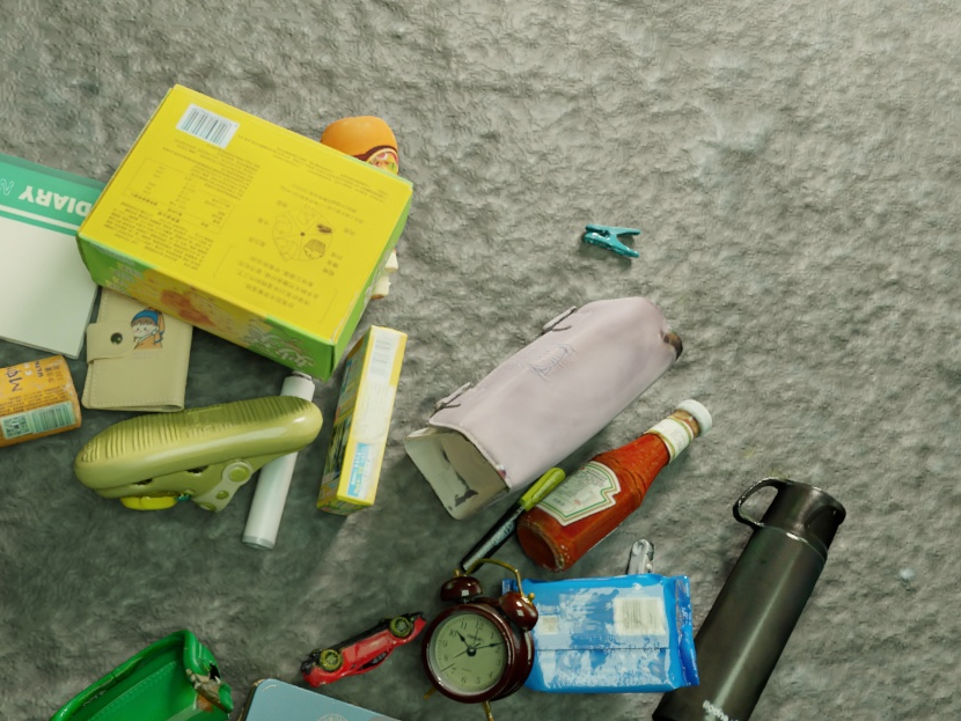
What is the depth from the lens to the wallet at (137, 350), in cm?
83.0
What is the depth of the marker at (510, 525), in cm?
89.8
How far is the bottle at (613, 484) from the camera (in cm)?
90.5
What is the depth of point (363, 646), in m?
0.82
